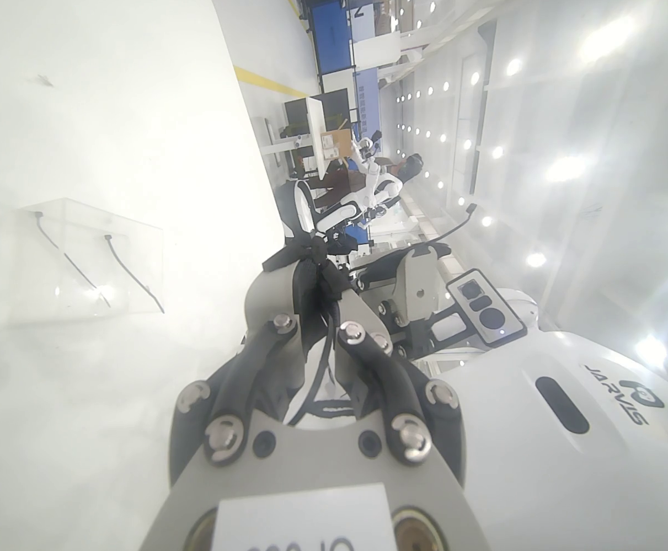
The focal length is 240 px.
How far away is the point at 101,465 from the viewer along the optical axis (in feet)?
0.71

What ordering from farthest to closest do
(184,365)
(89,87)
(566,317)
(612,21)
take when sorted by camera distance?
(566,317) → (612,21) → (184,365) → (89,87)

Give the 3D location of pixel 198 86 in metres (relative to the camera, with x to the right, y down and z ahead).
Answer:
(-0.242, -0.337, 0.418)

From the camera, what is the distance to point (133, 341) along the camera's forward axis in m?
0.26

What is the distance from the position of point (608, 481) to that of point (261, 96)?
3.23 m

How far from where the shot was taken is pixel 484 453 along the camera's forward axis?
1.069ft

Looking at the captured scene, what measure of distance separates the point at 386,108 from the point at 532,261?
16.245ft

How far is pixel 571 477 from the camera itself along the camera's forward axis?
0.915 ft

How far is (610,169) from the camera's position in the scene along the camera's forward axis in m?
3.01

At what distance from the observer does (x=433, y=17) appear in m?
5.18

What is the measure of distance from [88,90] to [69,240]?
162 millimetres

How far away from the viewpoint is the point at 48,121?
0.662 ft

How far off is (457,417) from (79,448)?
303 mm

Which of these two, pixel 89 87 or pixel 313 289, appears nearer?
pixel 313 289

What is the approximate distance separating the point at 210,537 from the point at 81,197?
306 millimetres

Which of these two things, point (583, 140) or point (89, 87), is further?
point (583, 140)

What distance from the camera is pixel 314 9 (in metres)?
4.58

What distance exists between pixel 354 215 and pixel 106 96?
2386 millimetres

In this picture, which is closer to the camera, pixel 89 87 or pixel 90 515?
pixel 90 515

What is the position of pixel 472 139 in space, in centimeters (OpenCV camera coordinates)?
(292.8, -290.5, 530.3)

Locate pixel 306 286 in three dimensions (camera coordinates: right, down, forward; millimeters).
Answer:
(-15, 6, 126)

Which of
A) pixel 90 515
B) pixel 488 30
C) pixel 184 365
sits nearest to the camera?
pixel 90 515

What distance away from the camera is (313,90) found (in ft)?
15.55
